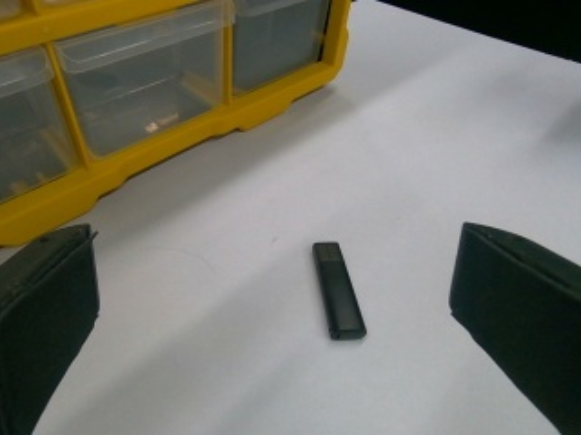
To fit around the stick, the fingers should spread 1.7 cm.
